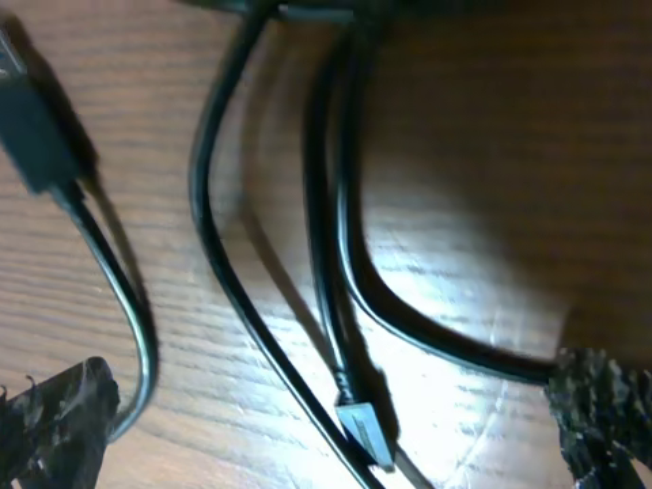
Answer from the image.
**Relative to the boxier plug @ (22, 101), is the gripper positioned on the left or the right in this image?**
Right.

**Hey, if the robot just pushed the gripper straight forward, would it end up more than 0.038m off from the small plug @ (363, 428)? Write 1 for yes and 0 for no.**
0

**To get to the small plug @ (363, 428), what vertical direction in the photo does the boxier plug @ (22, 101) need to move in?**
Down.

